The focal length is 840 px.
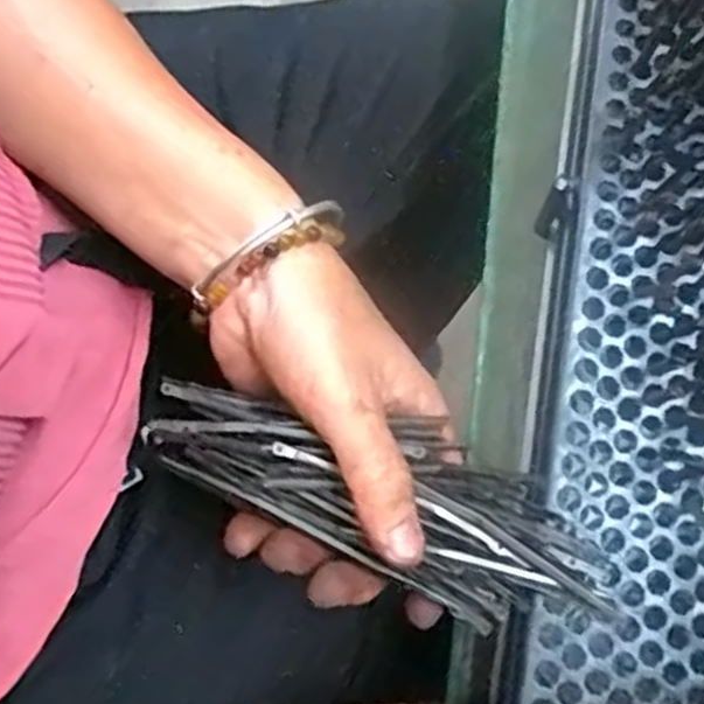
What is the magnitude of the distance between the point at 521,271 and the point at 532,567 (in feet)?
0.52

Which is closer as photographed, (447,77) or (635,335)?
(635,335)

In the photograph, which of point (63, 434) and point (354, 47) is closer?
point (63, 434)

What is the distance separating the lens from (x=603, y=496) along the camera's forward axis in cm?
29.9

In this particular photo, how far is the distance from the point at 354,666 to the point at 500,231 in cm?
23.7

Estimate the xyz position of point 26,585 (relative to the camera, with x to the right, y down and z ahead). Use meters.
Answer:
(-0.132, 0.094, 0.371)

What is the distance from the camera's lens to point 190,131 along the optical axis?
318 mm

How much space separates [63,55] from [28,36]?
1.4cm

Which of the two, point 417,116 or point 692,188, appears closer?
point 692,188

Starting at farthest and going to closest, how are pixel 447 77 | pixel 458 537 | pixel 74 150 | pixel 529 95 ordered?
pixel 447 77, pixel 529 95, pixel 74 150, pixel 458 537

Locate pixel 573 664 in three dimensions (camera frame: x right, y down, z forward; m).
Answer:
(0.077, 0.107, 0.294)

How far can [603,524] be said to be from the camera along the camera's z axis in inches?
11.74

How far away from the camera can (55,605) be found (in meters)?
0.38

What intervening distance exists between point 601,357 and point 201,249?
0.15m

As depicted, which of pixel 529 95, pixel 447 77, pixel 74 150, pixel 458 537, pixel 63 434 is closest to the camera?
pixel 458 537

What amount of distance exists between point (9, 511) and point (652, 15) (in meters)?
0.33

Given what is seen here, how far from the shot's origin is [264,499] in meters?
0.30

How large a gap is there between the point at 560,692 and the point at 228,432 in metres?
0.14

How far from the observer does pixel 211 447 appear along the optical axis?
30.6 cm

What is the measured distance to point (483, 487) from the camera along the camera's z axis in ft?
0.96

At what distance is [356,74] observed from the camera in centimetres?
50.6

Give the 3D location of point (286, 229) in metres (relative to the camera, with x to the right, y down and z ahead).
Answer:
(-0.022, -0.044, 0.298)

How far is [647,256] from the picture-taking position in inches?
12.25
